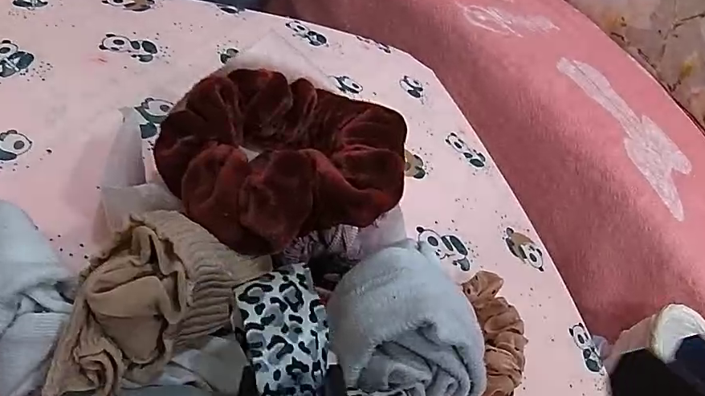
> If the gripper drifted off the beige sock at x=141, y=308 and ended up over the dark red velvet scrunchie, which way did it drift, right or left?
right
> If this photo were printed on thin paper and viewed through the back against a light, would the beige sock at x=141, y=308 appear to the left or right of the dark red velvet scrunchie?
right
